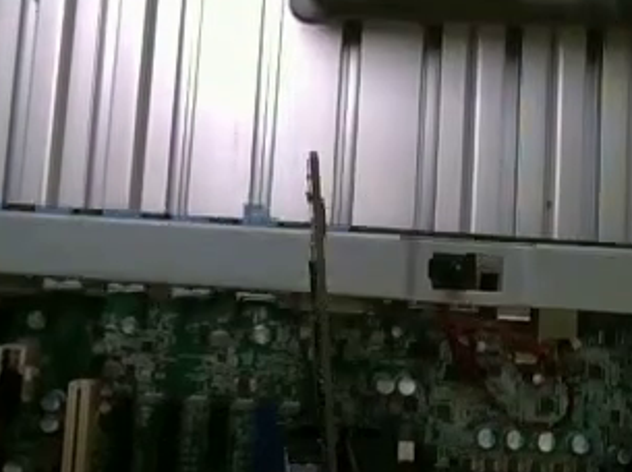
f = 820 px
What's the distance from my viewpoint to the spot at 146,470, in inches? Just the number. 14.0
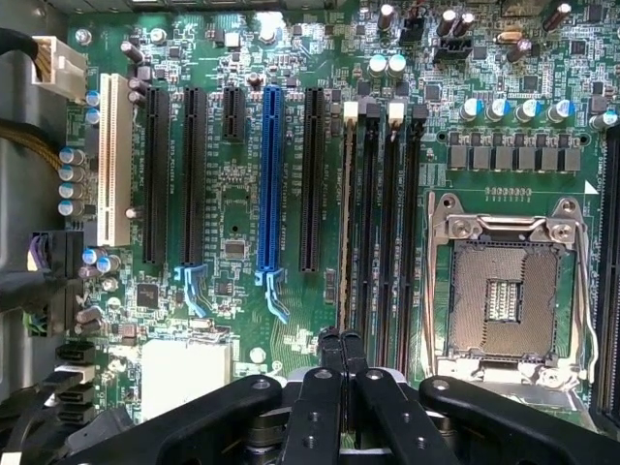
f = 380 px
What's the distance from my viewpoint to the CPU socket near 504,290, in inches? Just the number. 7.3
